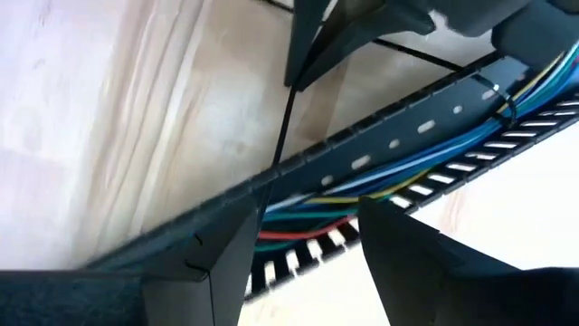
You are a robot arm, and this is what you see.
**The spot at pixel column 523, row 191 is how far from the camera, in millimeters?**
~202mm

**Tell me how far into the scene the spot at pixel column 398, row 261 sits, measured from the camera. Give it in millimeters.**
~77mm

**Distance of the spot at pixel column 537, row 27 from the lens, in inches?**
~4.4in

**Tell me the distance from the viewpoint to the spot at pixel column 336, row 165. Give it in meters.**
~0.176m

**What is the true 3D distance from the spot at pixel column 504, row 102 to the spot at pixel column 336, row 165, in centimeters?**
~11.3cm

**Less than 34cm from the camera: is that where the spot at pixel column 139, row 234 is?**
yes

